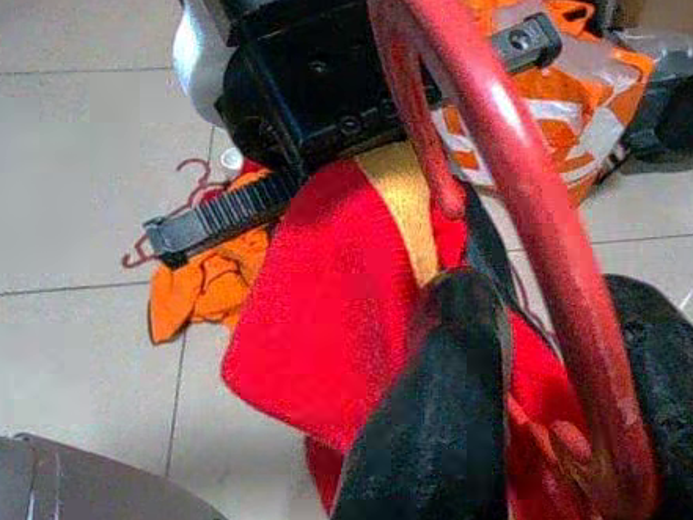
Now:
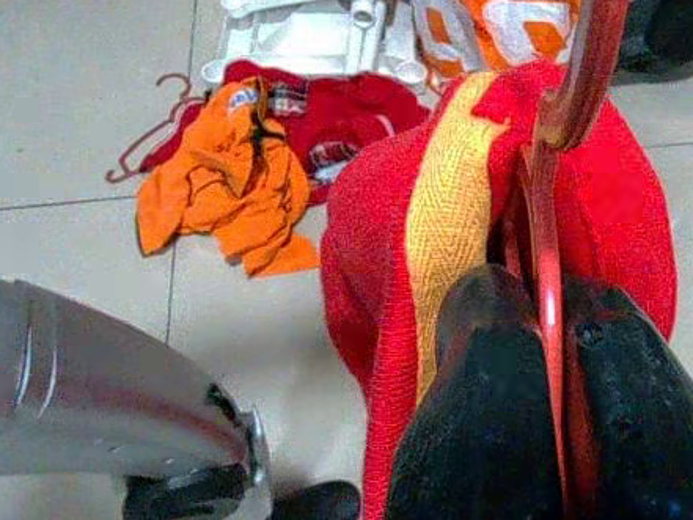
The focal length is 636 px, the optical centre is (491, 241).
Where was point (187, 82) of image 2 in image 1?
[207, 167]
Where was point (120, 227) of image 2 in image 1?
[132, 313]
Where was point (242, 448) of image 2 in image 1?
out of view
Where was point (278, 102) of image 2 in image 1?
hidden
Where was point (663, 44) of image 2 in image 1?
[674, 136]
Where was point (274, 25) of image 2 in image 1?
hidden
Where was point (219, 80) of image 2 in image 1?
[237, 168]
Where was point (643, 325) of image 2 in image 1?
on the gripper
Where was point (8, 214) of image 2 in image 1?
[22, 299]
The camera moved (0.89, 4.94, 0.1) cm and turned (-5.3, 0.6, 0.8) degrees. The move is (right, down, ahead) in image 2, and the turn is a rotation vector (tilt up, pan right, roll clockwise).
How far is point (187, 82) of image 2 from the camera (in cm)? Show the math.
Same point in image 1: (207, 167)
Lens distortion: small
Corrected for the turn = (207, 167) rotated by (5.3, -0.6, -0.8) degrees = (193, 110)
Shift in y = 110 - 82 = 28 px
Pixels from centre = 110 - 241 = -131 px
Depth = (focal length * move down - pixels from centre * move ahead) / shift = (636 * 4.94 - (-131) * 0.1) / 28 = (3141.84 - (-13.1)) / 28 = 3154.94 / 28 = 112.7 cm
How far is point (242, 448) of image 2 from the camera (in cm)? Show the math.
Same point in image 1: out of view, so can't triangulate
Depth ~ 47.6 cm
